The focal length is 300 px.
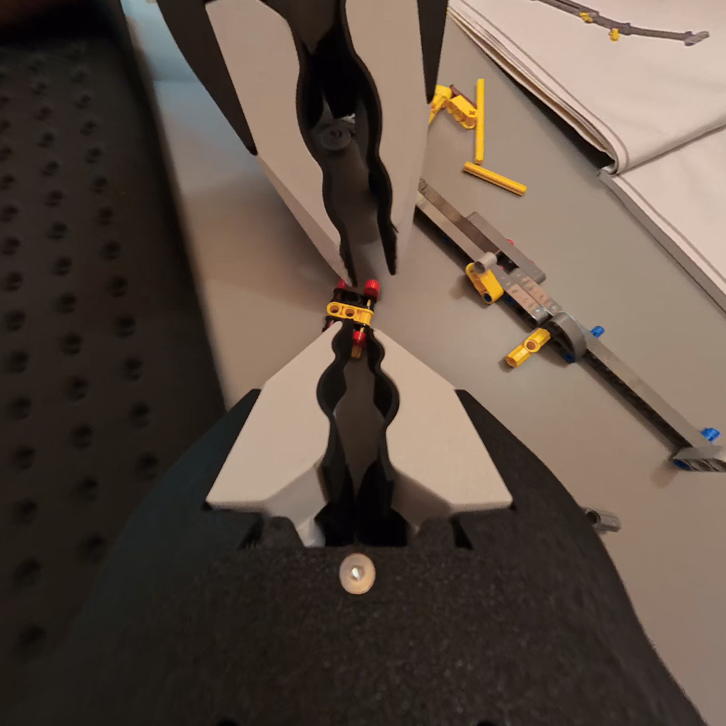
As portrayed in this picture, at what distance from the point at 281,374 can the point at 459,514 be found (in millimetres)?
67

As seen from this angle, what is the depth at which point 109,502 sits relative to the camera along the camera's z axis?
11.7 centimetres

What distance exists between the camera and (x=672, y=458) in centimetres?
14.0

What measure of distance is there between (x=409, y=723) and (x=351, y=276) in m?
0.140

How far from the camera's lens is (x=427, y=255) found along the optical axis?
17.3cm

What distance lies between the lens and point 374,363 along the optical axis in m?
0.126

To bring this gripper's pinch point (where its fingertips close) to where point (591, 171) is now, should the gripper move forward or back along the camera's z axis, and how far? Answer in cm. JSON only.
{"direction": "forward", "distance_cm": 3.7}

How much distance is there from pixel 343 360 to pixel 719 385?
0.185 m

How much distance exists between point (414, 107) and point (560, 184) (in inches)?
4.90

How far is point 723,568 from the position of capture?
127mm

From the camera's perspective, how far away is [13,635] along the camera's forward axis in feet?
0.344

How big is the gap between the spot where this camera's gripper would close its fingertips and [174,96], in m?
0.218

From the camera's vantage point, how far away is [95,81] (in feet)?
0.602

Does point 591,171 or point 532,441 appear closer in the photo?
point 532,441

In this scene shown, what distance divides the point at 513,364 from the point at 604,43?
0.249 meters

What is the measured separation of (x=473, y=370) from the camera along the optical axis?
0.504 feet

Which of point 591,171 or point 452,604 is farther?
point 591,171

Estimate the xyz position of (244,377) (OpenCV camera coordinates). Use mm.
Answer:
(-59, 7, 153)

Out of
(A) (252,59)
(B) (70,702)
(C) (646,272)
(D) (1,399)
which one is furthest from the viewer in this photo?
(C) (646,272)

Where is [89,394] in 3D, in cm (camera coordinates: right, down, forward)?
(-11.6, 1.4, 12.9)

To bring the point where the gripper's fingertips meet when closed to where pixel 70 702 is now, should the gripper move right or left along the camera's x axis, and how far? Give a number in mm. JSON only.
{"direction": "left", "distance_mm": 36}

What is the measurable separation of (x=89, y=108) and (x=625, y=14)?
367 mm

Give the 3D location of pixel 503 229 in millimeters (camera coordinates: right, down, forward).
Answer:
(82, -77, 177)

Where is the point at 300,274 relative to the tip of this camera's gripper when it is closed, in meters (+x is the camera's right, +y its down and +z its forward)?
(-0.034, -0.034, 0.017)

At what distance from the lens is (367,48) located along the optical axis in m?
0.105

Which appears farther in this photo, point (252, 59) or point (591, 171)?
point (591, 171)

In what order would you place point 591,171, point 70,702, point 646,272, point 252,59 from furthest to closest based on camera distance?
point 591,171 → point 646,272 → point 252,59 → point 70,702
